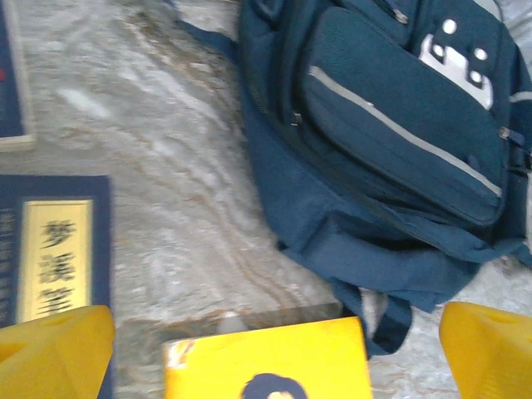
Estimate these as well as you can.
Using top-left origin pixel coordinates, which of the navy booklet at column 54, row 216 or the yellow book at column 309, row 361 has the maximum vertical coordinate?
Answer: the yellow book
Split the photo with one vertical cut so the yellow book and the navy booklet land in different parts: is the navy booklet in the right or left part?
Answer: left
To move the navy booklet away from the middle of the image, do I slide it right or left?
Answer: left
